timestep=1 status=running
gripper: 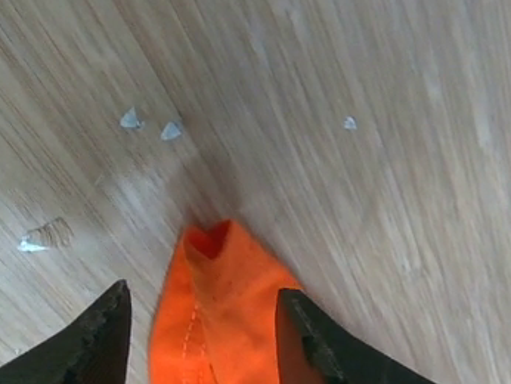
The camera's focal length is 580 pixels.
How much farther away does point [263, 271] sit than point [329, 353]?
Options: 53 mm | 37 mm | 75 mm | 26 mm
75 mm
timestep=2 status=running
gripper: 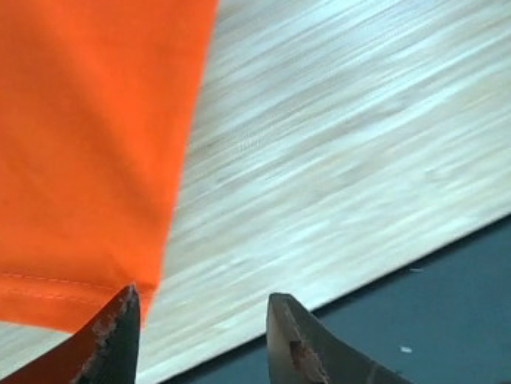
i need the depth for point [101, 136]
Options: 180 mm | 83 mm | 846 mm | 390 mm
180 mm
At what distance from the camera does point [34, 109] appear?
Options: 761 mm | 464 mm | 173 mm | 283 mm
173 mm
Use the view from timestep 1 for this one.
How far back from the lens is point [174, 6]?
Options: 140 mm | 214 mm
140 mm
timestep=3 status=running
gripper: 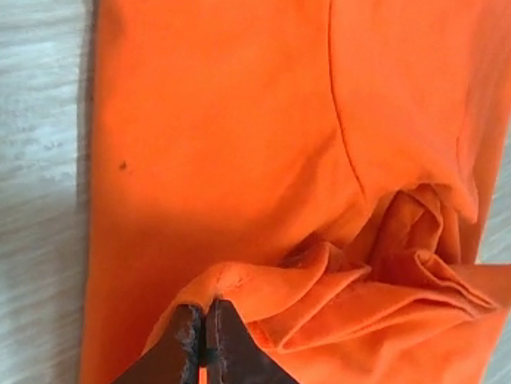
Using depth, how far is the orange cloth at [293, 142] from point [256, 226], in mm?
31 mm.
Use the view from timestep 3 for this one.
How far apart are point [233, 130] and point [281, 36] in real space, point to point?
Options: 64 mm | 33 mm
33 mm
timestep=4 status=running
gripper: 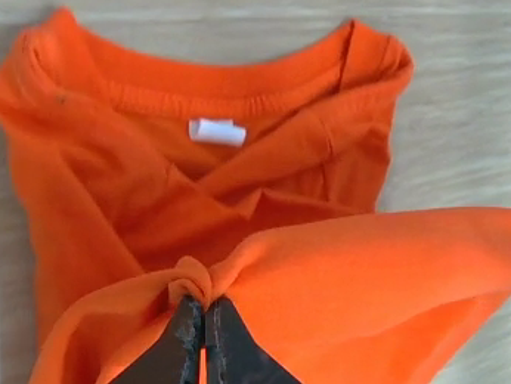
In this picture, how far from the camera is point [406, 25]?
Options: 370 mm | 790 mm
370 mm
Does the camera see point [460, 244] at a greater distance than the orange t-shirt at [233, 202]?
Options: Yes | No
No
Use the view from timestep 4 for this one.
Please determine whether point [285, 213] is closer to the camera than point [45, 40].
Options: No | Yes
No
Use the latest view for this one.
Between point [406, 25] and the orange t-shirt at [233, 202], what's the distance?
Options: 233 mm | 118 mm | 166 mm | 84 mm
166 mm
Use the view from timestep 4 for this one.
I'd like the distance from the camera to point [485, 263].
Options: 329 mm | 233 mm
233 mm
